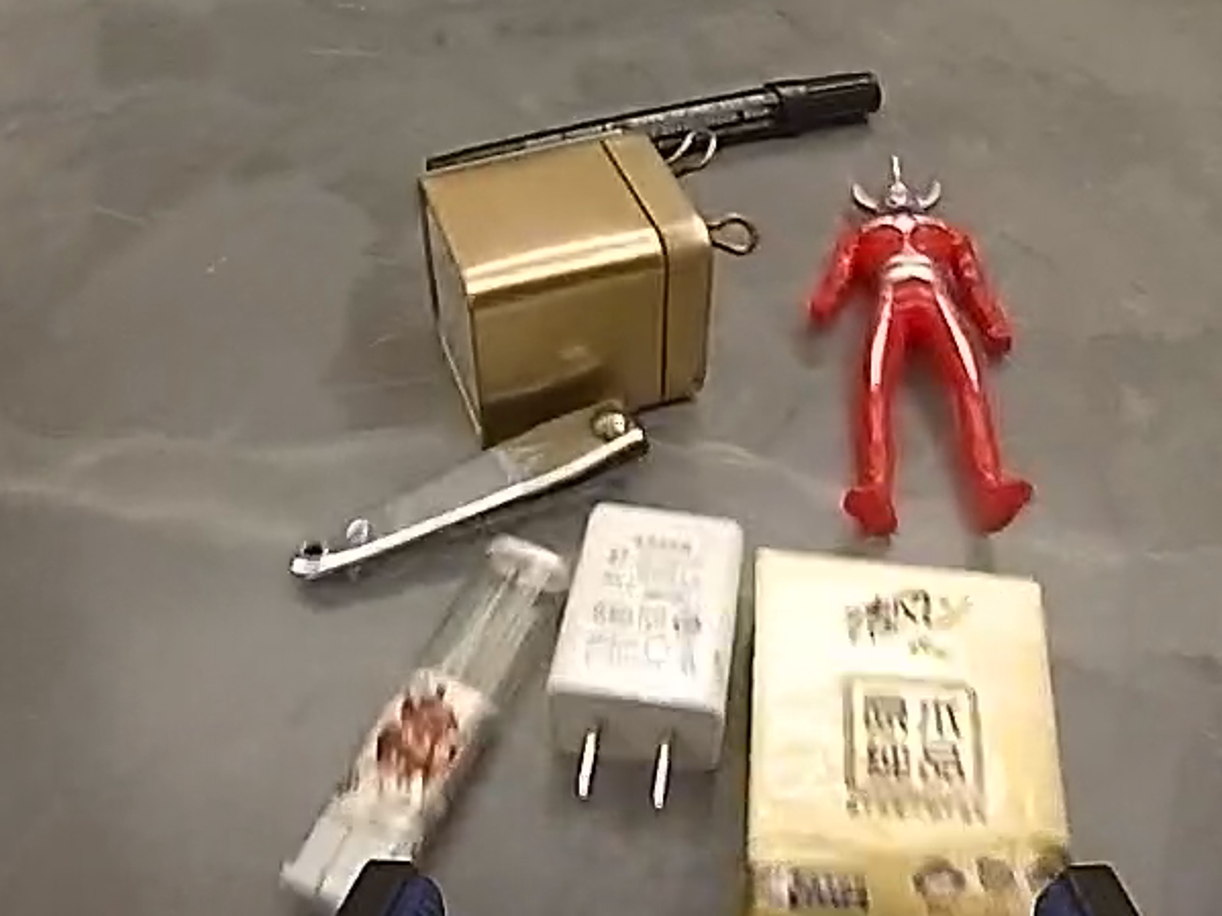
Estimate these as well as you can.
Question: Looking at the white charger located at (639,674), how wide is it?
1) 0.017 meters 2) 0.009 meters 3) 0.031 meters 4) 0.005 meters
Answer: 3)

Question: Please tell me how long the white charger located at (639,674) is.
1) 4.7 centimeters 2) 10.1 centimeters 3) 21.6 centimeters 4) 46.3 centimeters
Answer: 1)

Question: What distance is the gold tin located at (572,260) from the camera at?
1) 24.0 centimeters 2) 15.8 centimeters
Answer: 1)

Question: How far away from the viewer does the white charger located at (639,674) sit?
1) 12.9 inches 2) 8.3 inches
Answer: 2)

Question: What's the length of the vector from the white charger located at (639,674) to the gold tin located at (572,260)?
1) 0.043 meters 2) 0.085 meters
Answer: 2)

